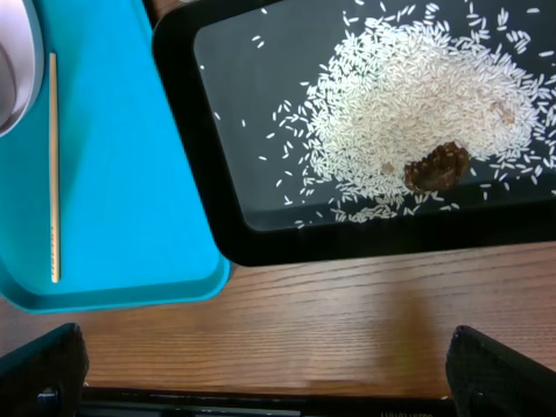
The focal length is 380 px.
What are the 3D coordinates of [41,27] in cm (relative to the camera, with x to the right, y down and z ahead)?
(-18.9, -14.5, 29.2)

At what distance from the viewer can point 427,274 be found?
0.30 meters

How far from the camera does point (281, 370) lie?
1.262 ft

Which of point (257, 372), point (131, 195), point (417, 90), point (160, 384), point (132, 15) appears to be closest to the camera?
point (417, 90)

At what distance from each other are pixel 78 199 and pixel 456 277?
13.38 inches

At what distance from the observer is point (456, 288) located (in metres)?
0.30

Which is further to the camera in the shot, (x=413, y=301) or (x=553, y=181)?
(x=413, y=301)

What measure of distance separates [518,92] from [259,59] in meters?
0.17

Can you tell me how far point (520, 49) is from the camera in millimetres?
228

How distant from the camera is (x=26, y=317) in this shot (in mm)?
451

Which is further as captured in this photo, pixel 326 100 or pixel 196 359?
pixel 196 359

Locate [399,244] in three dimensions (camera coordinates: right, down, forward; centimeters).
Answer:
(8.7, 2.6, 27.5)

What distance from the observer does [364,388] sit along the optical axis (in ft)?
1.20

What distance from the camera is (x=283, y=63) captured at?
262 millimetres

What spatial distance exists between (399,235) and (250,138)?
0.13 meters

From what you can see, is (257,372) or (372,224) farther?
(257,372)

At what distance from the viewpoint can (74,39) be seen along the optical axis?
0.29 m

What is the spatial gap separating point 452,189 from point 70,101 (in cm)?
31.2

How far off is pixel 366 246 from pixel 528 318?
0.467 ft

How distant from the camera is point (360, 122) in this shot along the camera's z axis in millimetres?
265

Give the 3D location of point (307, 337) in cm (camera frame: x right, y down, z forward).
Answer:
(2.7, 12.2, 35.8)

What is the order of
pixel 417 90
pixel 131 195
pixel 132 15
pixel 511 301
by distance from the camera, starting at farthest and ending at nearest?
pixel 131 195 > pixel 511 301 > pixel 132 15 > pixel 417 90

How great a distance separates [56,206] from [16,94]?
0.11m
